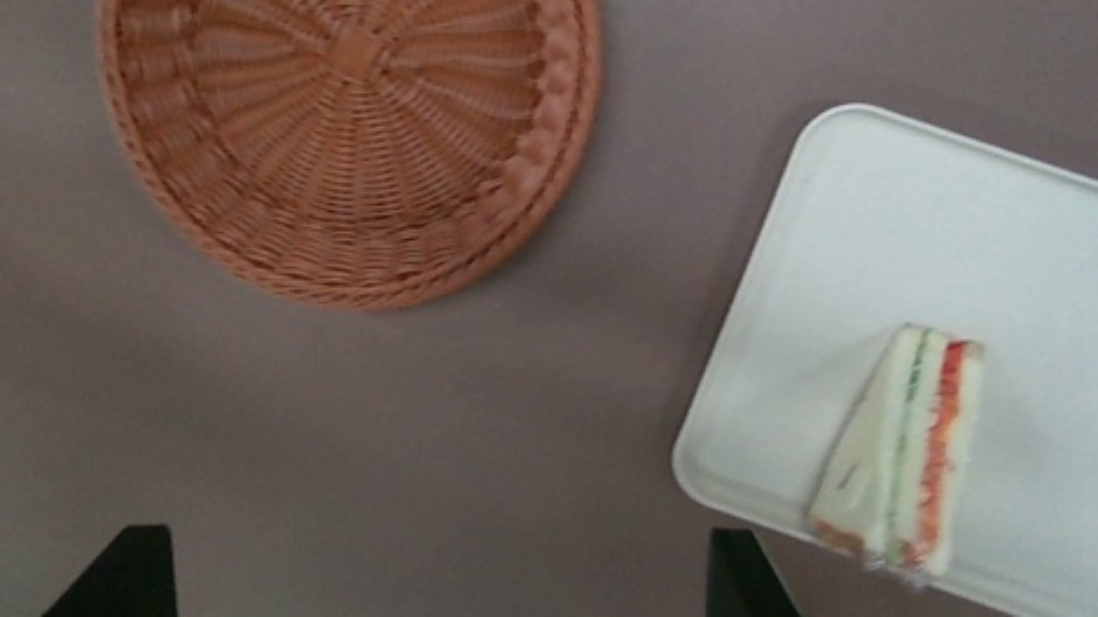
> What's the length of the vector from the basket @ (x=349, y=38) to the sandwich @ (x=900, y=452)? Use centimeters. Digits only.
39.4
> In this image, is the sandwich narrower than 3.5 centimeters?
no
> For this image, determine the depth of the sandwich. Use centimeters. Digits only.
49.8
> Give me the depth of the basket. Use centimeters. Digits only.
54.0
